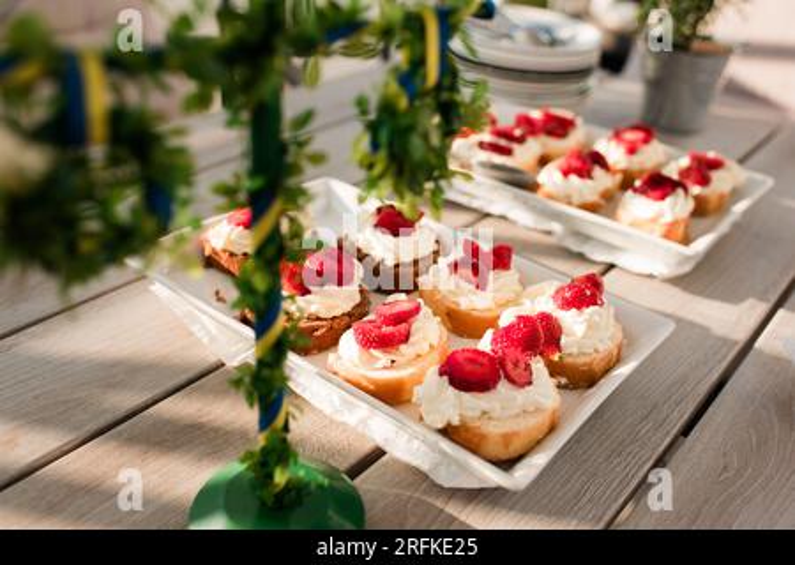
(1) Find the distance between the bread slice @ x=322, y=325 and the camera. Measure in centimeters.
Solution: It's about 74.9 cm away.
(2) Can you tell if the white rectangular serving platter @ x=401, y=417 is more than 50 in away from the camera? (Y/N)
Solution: N
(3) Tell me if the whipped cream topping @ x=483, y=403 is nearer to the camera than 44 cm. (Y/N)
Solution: N
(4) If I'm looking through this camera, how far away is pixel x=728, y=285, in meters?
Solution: About 0.857 m.
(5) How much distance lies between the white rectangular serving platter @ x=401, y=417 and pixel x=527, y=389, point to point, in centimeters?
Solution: Roughly 7.4 cm in a straight line.
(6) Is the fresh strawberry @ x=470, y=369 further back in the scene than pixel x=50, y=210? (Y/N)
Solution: Y
